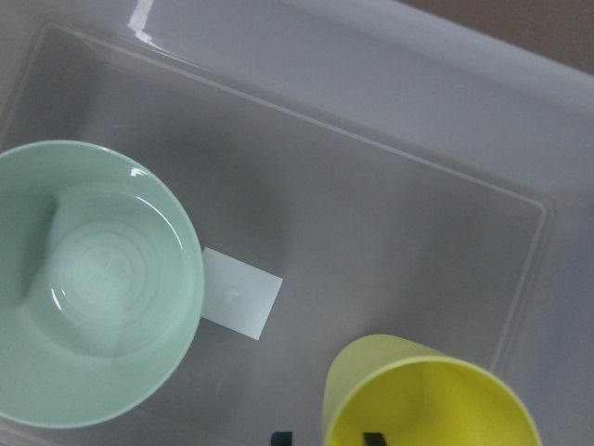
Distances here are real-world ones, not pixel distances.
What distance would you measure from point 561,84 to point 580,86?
11 mm

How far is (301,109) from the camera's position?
0.761 feet

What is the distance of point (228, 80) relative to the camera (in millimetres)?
231

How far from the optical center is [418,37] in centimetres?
23.6

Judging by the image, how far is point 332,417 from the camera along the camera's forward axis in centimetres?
16.8

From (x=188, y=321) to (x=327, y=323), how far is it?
2.84 inches

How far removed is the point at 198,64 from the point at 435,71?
5.06 inches

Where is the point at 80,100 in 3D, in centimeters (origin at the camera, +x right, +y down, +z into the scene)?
(-11.6, -6.7, 23.0)

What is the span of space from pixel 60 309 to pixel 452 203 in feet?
0.70

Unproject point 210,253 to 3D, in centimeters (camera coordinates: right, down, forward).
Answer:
(-4.6, 1.5, 23.0)

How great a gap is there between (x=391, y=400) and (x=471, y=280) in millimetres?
76

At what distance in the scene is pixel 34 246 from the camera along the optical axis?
22.4 cm

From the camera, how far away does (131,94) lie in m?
0.23

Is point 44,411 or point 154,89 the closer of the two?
point 44,411

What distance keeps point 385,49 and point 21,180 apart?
0.20 m

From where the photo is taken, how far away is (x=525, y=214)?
23.4 centimetres

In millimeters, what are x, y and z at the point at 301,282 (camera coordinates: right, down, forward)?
(2, 30, 230)

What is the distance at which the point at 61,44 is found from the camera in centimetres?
23.0

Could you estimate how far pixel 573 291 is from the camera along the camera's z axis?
233 mm

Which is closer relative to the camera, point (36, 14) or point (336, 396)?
point (336, 396)

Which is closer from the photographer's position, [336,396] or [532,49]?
[336,396]
